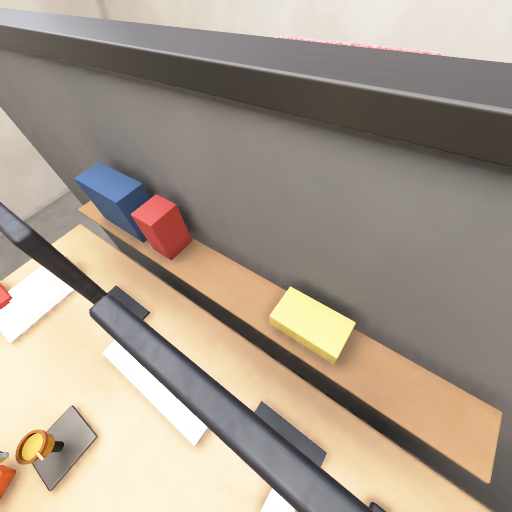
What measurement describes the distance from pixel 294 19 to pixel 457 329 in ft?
6.00

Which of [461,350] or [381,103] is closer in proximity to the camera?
[381,103]

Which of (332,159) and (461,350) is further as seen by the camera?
(461,350)

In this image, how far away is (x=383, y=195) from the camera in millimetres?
374

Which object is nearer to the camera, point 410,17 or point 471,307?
point 471,307

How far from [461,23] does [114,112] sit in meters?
1.50

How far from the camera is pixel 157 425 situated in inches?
30.19

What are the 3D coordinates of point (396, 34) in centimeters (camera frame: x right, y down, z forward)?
(69.7, -109.9, 130.2)

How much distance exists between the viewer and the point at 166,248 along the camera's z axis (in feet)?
2.62

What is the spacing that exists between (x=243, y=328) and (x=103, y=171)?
1.04 metres

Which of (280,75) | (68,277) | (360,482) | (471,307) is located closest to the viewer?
(280,75)

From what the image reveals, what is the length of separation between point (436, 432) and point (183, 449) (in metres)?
0.62

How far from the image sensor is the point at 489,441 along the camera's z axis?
1.668 feet

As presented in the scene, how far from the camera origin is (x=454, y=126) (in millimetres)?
254

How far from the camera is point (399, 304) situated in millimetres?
523

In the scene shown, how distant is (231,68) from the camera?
0.35 m

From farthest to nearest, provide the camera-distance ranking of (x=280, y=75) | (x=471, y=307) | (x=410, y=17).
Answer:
(x=410, y=17)
(x=471, y=307)
(x=280, y=75)

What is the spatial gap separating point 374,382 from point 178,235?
65.5 cm

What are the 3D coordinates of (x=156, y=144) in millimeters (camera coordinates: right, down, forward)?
(-245, -275, 646)

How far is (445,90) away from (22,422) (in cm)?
125.0

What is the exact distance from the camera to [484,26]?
3.673ft

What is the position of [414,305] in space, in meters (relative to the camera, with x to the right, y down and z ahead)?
(0.302, 0.094, 0.499)

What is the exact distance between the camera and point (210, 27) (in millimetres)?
1850
